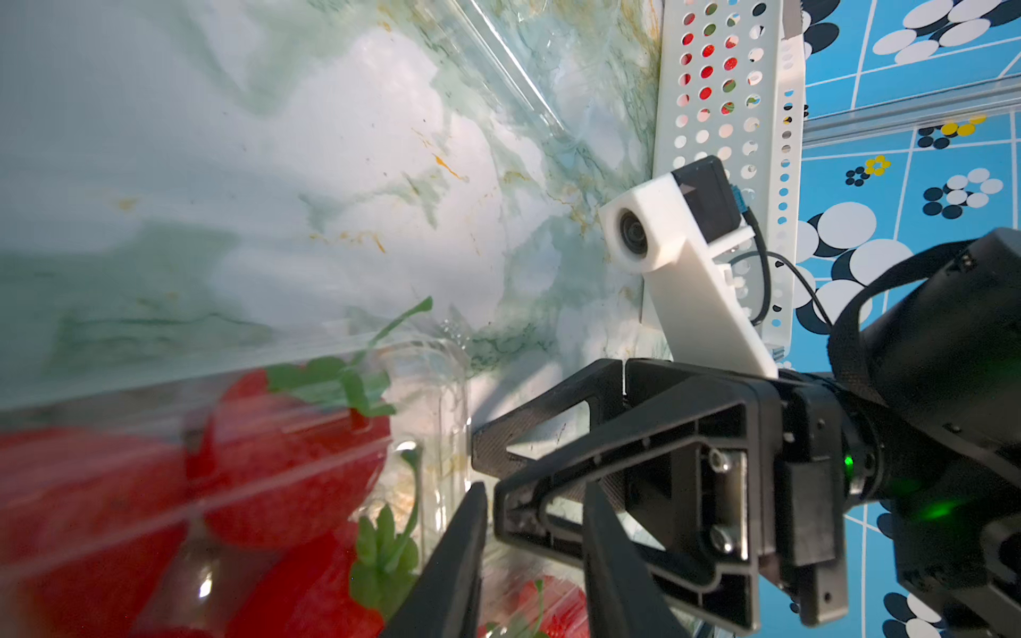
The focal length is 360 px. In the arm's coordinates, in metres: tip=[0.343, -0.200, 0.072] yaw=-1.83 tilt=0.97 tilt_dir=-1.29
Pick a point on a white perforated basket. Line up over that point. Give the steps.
White perforated basket: at (731, 72)
Going straight down, the gripper lands at: (404, 444)
Gap right in the picture ≈ 0.213 m
Gap up in the picture ≈ 0.194 m
Picture right, in the arm's axes = (cos(yaw), sin(yaw)) = (cos(-1.83), sin(-1.83)) = (-0.256, -0.967)
Picture up, in the arm's axes = (-sin(yaw), cos(yaw)) = (0.967, -0.256)
Move = gap right · picture right + gap up · picture up = 0.213 · (-0.256, -0.967) + 0.194 · (0.967, -0.256) = (0.133, -0.256) m
Target = tip + move = (0.343, -0.200) + (0.133, -0.256) = (0.476, -0.456) m
Distance to move = √(0.133² + (-0.256)²) = 0.288 m
Lined up before moving (within 0.02 m)? 0.288 ≥ 0.02, so no
